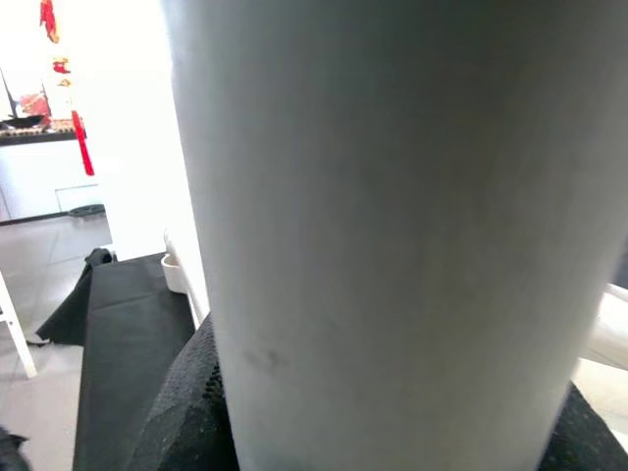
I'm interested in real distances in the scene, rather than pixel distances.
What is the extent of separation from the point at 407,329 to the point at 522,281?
0.015 m

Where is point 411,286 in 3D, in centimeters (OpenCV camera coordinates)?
(1.2, 0.7, 4.7)

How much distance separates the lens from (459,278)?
1.84 inches

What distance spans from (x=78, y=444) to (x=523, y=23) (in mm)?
357

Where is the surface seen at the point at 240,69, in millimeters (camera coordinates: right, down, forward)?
(-8, -18, 44)

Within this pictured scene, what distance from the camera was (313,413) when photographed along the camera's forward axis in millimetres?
59

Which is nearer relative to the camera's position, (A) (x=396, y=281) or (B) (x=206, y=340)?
(A) (x=396, y=281)

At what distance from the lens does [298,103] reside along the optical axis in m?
0.043

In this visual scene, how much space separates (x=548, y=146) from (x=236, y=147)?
3.4 cm

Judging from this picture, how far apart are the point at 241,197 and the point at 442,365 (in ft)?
0.111

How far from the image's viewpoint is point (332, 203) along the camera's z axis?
0.149ft

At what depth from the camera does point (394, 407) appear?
0.182ft

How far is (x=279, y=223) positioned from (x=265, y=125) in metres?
0.012

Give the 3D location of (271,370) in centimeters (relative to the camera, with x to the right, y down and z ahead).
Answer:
(-0.6, 2.0, 5.8)

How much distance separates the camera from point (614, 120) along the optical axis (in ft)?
0.138

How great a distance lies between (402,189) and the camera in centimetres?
4.3

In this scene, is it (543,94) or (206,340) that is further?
(206,340)

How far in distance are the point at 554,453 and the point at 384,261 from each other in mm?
47

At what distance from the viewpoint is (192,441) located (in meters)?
0.061

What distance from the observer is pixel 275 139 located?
0.045 metres
